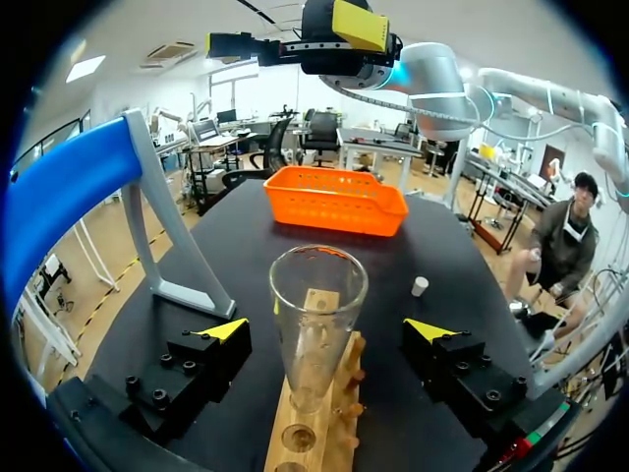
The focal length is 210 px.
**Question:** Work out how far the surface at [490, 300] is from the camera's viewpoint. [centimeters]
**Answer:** It's roughly 29 centimeters from the lens.

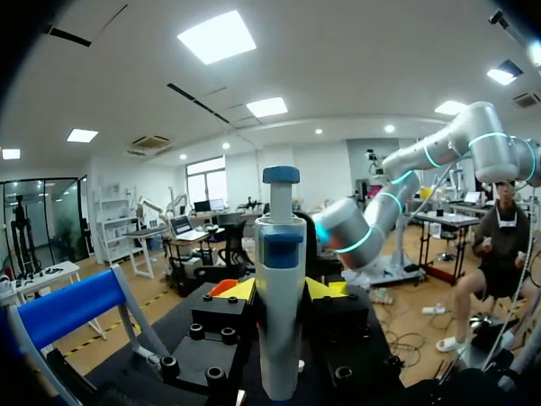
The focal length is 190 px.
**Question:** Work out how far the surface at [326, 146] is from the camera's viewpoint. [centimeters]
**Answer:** It's roughly 514 centimeters from the lens.

